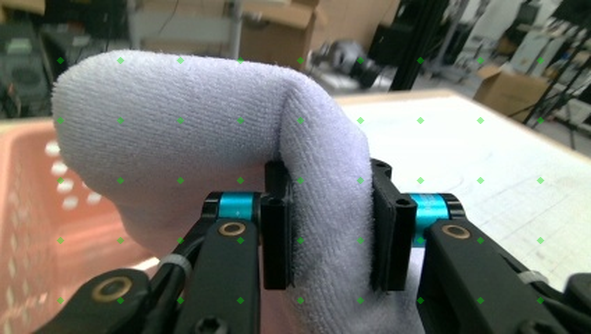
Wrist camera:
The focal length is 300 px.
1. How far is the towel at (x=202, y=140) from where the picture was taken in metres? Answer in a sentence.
From where the picture was taken, the towel at (x=202, y=140) is about 0.090 meters away.
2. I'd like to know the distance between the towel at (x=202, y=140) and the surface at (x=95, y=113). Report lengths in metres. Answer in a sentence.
Going straight from the towel at (x=202, y=140) to the surface at (x=95, y=113) covers 0.032 meters.
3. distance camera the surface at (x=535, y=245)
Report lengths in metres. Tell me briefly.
The scene depth at the surface at (x=535, y=245) is 0.329 meters.
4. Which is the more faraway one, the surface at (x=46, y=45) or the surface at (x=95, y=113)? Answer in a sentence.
Ranking the surface at (x=46, y=45) and the surface at (x=95, y=113) by depth, the farther comes out as the surface at (x=46, y=45).
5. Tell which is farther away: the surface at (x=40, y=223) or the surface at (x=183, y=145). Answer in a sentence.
Measured from the camera, the farther of the surface at (x=40, y=223) and the surface at (x=183, y=145) is the surface at (x=40, y=223).
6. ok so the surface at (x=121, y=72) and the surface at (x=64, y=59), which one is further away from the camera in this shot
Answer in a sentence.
Between the surface at (x=121, y=72) and the surface at (x=64, y=59), the object deeper in the scene is the surface at (x=64, y=59).
